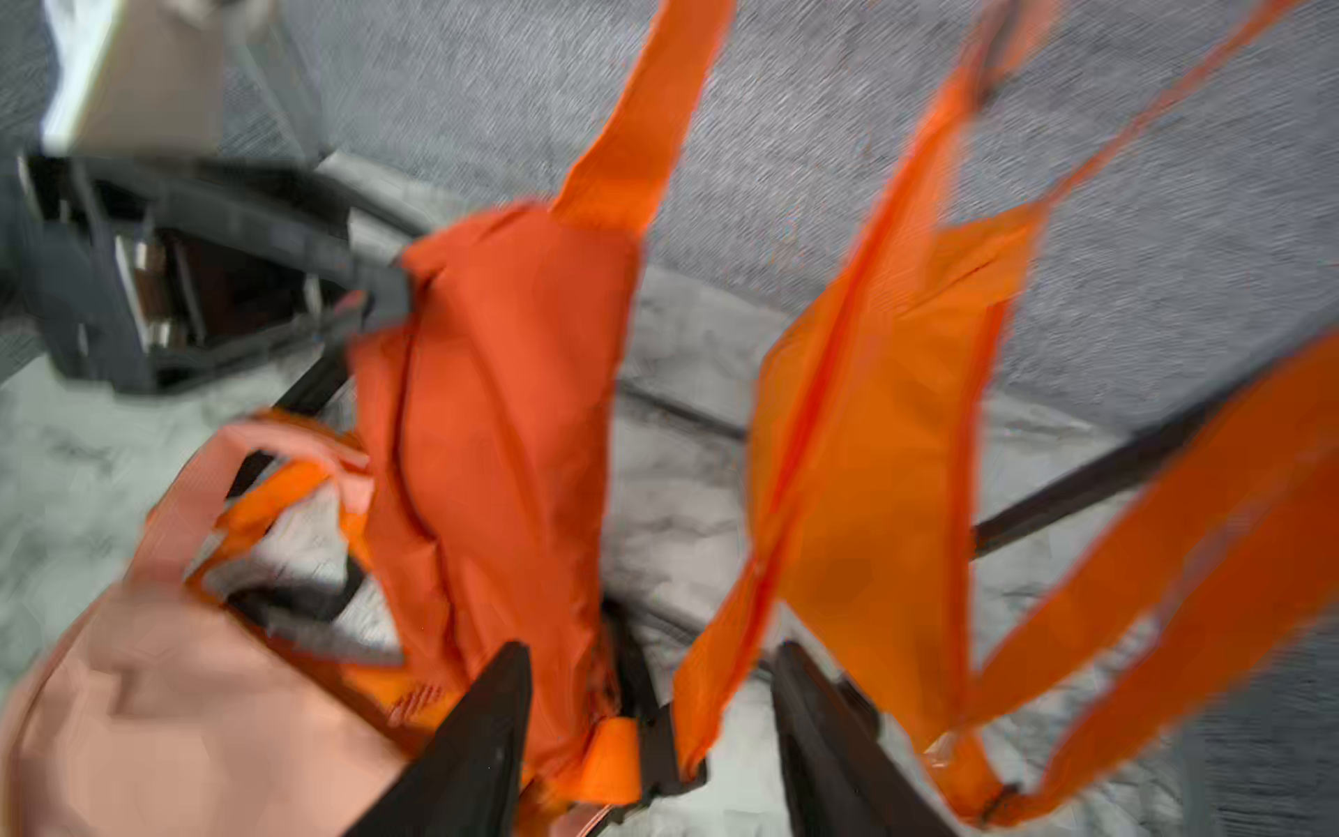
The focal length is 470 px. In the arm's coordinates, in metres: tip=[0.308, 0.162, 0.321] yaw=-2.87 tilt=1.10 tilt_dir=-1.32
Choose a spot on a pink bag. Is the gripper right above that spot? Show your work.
Pink bag: pixel (164, 730)
Going straight down, the gripper lands at: (634, 742)
Gap right in the picture ≈ -0.269 m
Gap up in the picture ≈ 0.000 m
Picture right, in the arm's axes = (cos(yaw), sin(yaw)) = (cos(-2.87), sin(-2.87)) = (-0.963, -0.268)
Picture up, in the arm's axes = (-sin(yaw), cos(yaw)) = (0.268, -0.963)
Move = gap right · picture right + gap up · picture up = -0.269 · (-0.963, -0.268) + 0.000 · (0.268, -0.963) = (0.259, 0.072) m
Target = tip + move = (0.308, 0.162) + (0.259, 0.072) = (0.567, 0.234) m
Distance to move = √(0.259² + 0.072²) = 0.269 m
Lined up (within 0.02 m)? 0.269 ≥ 0.02, so no
